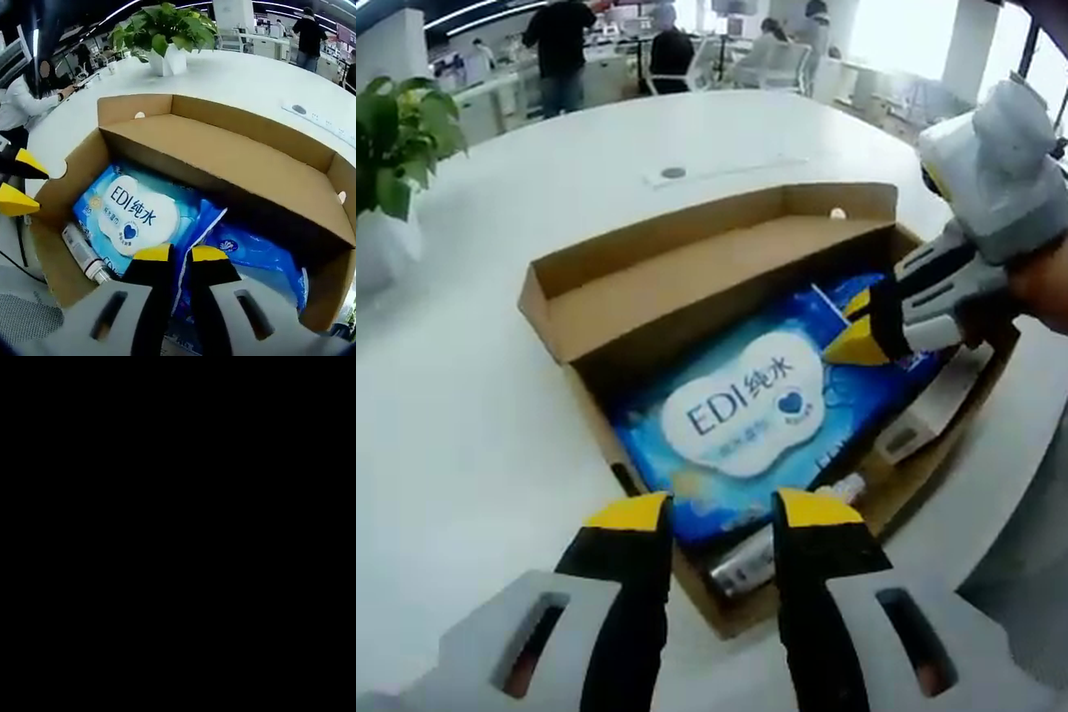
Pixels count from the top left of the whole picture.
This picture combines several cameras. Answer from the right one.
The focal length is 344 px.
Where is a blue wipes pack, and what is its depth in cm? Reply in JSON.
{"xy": [753, 426], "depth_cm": 19.9}
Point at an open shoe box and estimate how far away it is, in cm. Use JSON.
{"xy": [679, 288], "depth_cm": 22.4}
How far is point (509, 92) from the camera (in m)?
1.946
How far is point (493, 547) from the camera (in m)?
0.171
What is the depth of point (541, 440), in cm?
22.7
